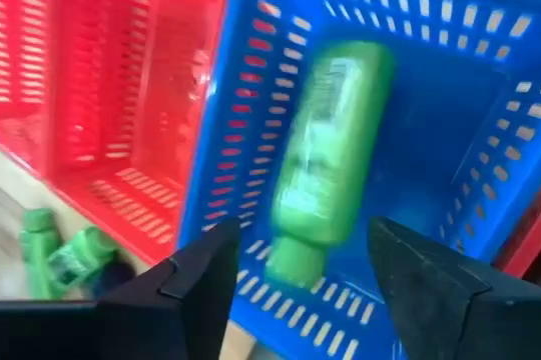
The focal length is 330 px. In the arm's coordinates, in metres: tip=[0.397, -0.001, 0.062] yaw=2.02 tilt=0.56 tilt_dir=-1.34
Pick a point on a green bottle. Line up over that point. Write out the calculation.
Green bottle: pixel (338, 118)
Where the gripper would land: (340, 212)
Offset right in the image ≈ -0.008 m
Offset up in the image ≈ 0.036 m
Image right, in the arm's axes = (cos(yaw), sin(yaw)) = (cos(2.02), sin(2.02)) = (-0.434, 0.901)
Image up, in the arm's axes = (-sin(yaw), cos(yaw)) = (-0.901, -0.434)
Move = offset right × image right + offset up × image up = -0.008 × (-0.434, 0.901) + 0.036 × (-0.901, -0.434) = (-0.029, -0.023) m
Target = tip + move = (0.397, -0.001) + (-0.029, -0.023) = (0.368, -0.024) m
Length of the move = √((-0.029)² + (-0.023)²) = 0.037 m
Lined up already (within 0.02 m)? 0.037 ≥ 0.02, so no
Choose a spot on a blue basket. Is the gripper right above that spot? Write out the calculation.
Blue basket: pixel (496, 85)
Where the gripper would land: (340, 212)
Offset right in the image ≈ 0.047 m
Offset up in the image ≈ 0.049 m
Image right, in the arm's axes = (cos(yaw), sin(yaw)) = (cos(2.02), sin(2.02)) = (-0.434, 0.901)
Image up, in the arm's axes = (-sin(yaw), cos(yaw)) = (-0.901, -0.434)
Move = offset right × image right + offset up × image up = 0.047 × (-0.434, 0.901) + 0.049 × (-0.901, -0.434) = (-0.065, 0.021) m
Target = tip + move = (0.397, -0.001) + (-0.065, 0.021) = (0.332, 0.020) m
Length of the move = √((-0.065)² + 0.021²) = 0.068 m
Lined up (within 0.02 m)? 0.068 ≥ 0.02, so no
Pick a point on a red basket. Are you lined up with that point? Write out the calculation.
Red basket: pixel (4, 24)
Where the gripper would land: (340, 212)
Offset right in the image ≈ -0.269 m
Offset up in the image ≈ 0.098 m
Image right, in the arm's axes = (cos(yaw), sin(yaw)) = (cos(2.02), sin(2.02)) = (-0.434, 0.901)
Image up, in the arm's axes = (-sin(yaw), cos(yaw)) = (-0.901, -0.434)
Move = offset right × image right + offset up × image up = -0.269 × (-0.434, 0.901) + 0.098 × (-0.901, -0.434) = (0.028, -0.285) m
Target = tip + move = (0.397, -0.001) + (0.028, -0.285) = (0.425, -0.286) m
Length of the move = √(0.028² + (-0.285)²) = 0.286 m
Lined up (within 0.02 m)? 0.286 ≥ 0.02, so no
